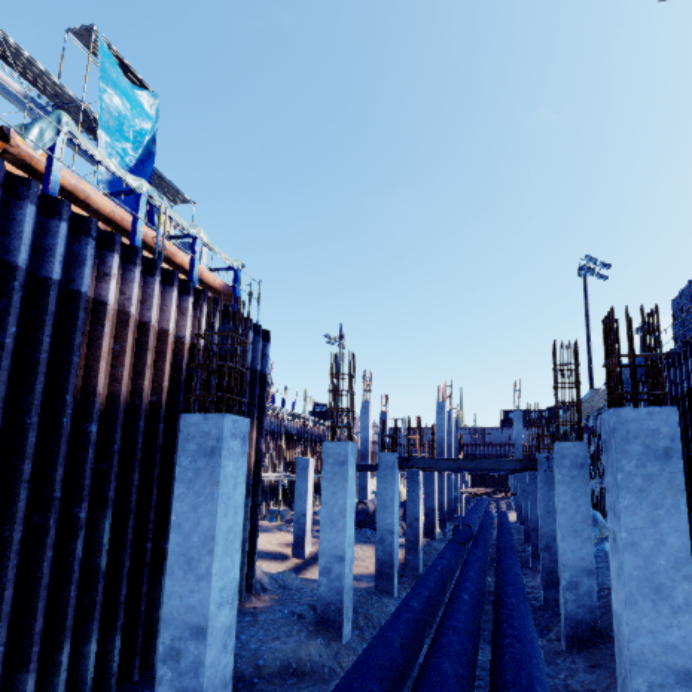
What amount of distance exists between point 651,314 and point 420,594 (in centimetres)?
610

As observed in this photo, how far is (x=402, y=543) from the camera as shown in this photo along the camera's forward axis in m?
21.6

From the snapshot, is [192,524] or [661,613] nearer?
[661,613]

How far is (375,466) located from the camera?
25380 mm

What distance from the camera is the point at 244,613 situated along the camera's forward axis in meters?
10.7

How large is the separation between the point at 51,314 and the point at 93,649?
507 cm

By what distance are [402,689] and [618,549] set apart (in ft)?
9.73

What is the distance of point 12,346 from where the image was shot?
264 inches

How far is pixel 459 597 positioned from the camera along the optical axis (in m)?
7.84

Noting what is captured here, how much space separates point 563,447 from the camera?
9074 mm

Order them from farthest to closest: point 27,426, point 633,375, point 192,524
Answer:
1. point 27,426
2. point 192,524
3. point 633,375

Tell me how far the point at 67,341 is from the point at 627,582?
26.0 feet

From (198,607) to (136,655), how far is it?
403 cm

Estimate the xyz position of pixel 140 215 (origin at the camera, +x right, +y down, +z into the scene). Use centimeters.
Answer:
(-398, -251, 1022)

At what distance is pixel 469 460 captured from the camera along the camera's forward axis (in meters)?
14.5

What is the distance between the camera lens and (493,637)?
20.8ft

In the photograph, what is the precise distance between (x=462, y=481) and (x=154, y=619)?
122 feet

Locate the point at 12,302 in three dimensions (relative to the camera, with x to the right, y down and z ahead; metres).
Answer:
(-4.28, -0.50, 6.77)

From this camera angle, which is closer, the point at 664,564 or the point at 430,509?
the point at 664,564

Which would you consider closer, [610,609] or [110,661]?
[110,661]

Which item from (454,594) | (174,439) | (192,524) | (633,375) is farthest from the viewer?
(174,439)

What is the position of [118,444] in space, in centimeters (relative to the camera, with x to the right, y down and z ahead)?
(-370, 168, 819)

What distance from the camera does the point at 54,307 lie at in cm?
734
